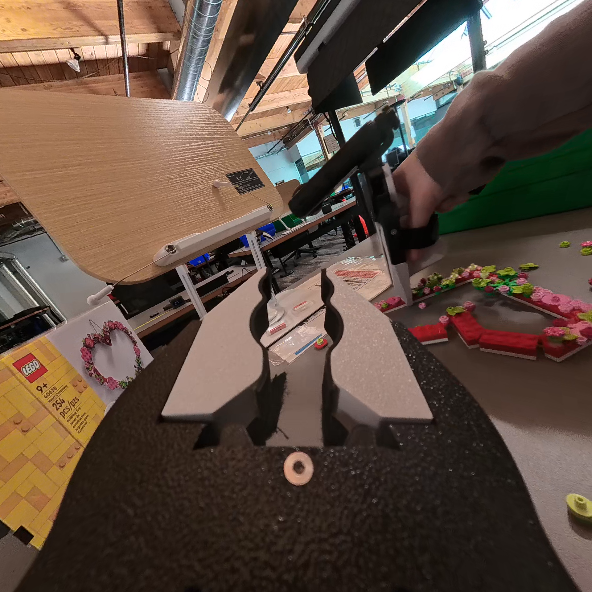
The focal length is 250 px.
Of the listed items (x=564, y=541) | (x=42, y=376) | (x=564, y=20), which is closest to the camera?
(x=564, y=541)

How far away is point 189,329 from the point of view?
90mm

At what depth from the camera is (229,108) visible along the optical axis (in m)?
3.640

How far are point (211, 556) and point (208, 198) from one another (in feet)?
1.299

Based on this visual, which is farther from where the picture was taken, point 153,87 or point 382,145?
point 153,87

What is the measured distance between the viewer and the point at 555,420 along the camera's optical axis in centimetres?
13.5

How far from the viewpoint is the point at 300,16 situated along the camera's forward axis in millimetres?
3485

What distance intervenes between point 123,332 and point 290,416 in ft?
0.907

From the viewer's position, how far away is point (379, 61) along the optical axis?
574mm

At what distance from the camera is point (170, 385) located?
0.229 feet

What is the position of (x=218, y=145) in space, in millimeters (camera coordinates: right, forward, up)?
(-132, 423, 257)

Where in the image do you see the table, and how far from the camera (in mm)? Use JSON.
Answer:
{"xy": [512, 400], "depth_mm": 153}

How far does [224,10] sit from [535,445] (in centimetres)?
383.3

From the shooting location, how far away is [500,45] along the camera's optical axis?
14.408 ft

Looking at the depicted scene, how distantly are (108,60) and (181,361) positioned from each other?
492.2 cm

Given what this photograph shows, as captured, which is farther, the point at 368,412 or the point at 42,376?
the point at 42,376

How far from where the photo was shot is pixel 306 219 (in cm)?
231.1

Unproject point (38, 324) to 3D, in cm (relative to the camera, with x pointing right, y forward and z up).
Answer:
(-465.6, 448.9, -52.1)
